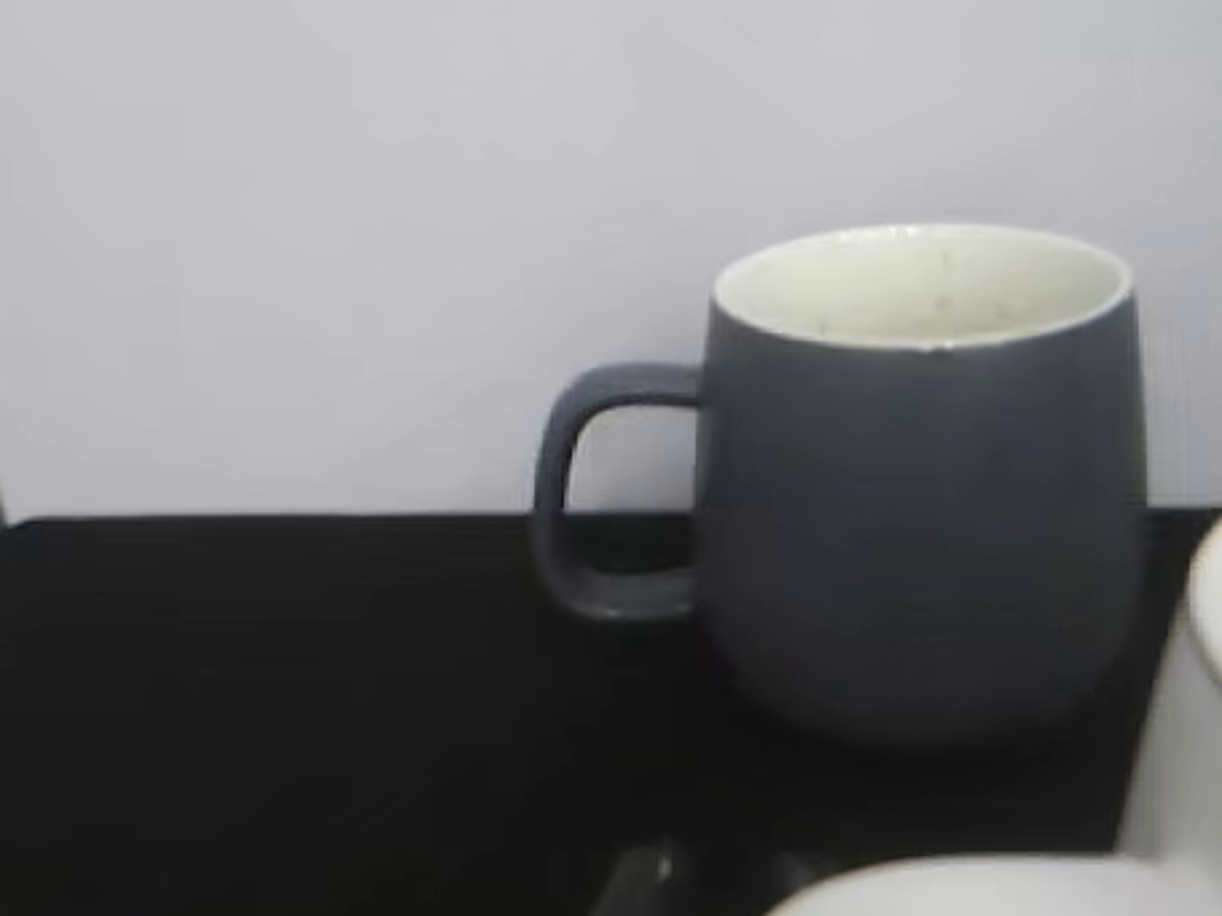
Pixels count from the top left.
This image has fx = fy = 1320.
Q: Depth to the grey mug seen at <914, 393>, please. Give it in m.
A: roughly 0.219 m
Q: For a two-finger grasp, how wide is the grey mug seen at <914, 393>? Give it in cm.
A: roughly 11.8 cm
